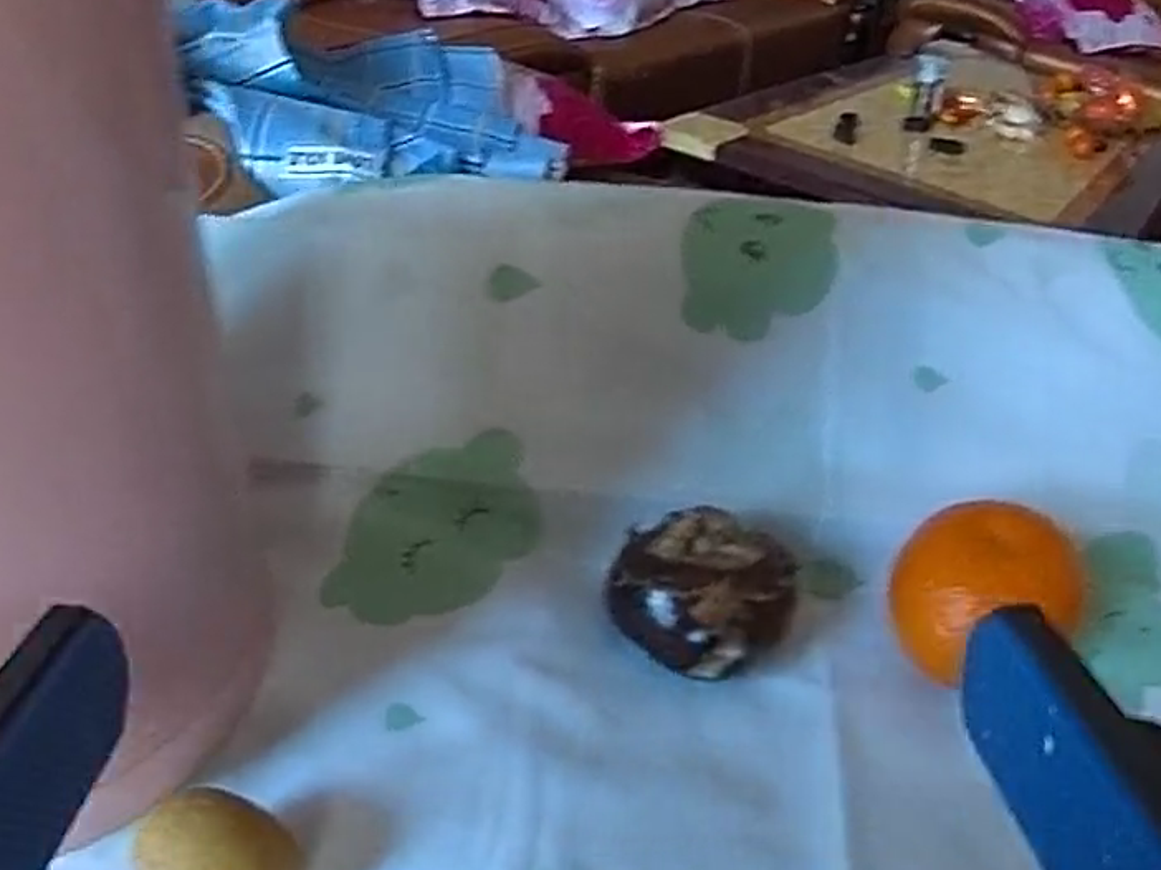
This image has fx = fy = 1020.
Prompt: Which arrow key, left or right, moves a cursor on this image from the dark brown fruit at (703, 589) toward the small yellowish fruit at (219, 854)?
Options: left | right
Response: left

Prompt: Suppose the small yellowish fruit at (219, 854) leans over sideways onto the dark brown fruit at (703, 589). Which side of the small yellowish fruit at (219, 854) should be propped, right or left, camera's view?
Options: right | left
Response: right

